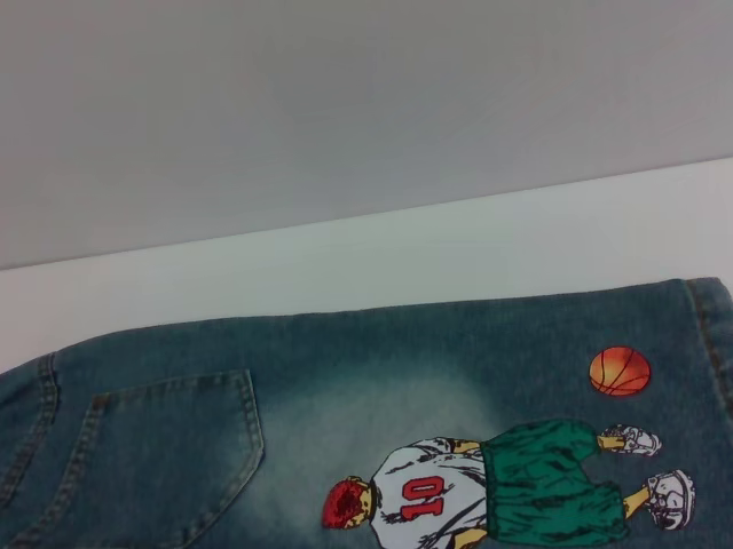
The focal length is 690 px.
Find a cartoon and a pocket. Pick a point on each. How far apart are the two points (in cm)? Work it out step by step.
Cartoon: pixel (518, 486), depth ≈ 28.9 cm
Pocket: pixel (166, 452), depth ≈ 38.1 cm
Offset across the image ≈ 17.3 cm
Depth offset = 38.1 − 28.9 = 9.2 cm
Total distance = √(offset across the image² + depth offset²) = √(17.3² + 9.2²) = 19.6 cm
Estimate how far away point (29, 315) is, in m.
0.556
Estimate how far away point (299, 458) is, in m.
0.345
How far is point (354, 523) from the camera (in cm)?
30.7
